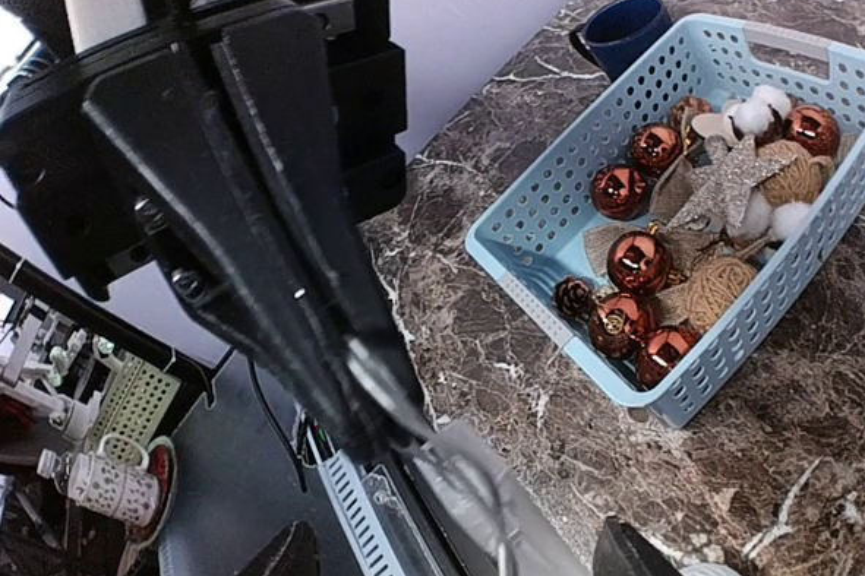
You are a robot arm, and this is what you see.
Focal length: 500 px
Is the glittery beige star to the right of the blue basket near (524,239) or to the left of it, in the image? right
would the gripper's fingertips end up short of the glittery beige star after going 42 centimetres forward? Yes or no? no
Would 20 centimetres of travel straight ahead put the fingertips short of the blue basket near (524,239)? Yes or no? yes
